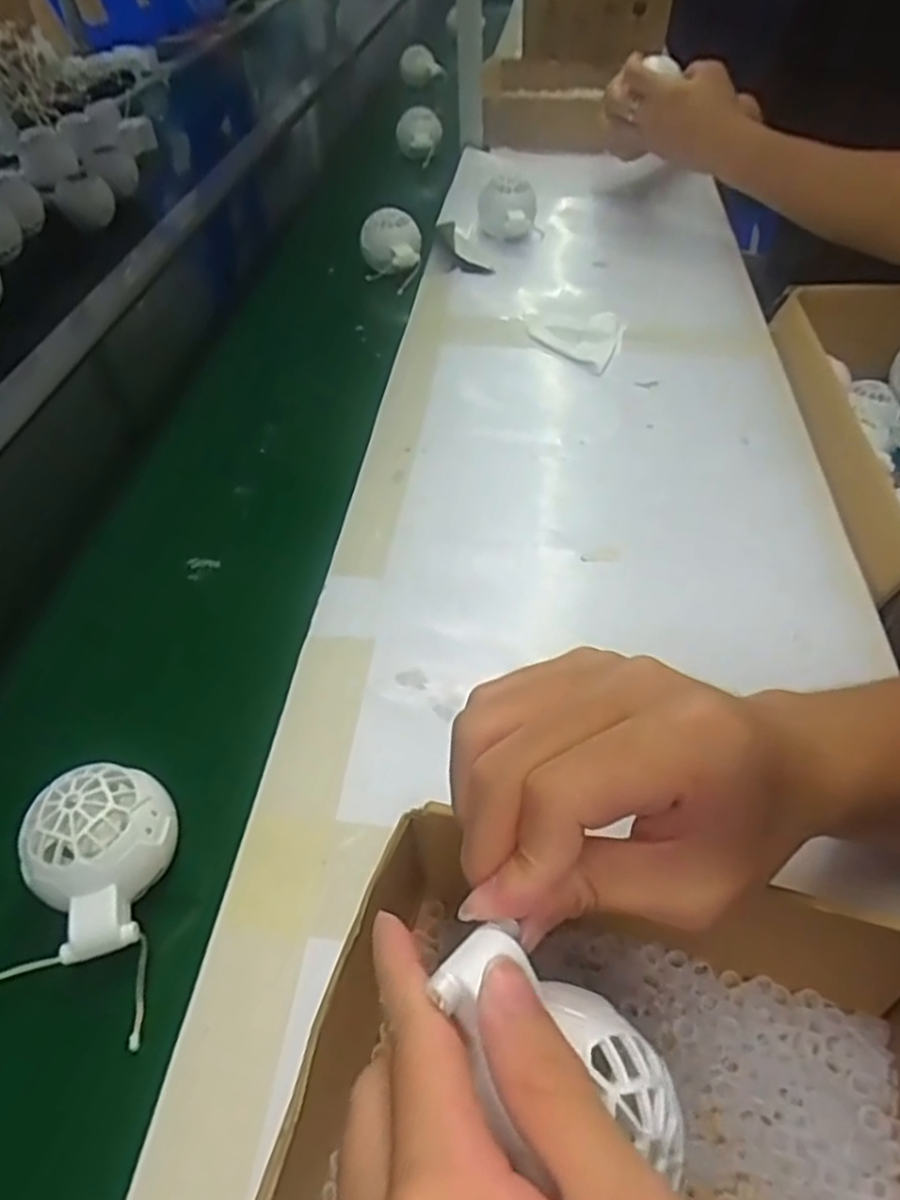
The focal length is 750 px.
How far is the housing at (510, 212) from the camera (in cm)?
83.7
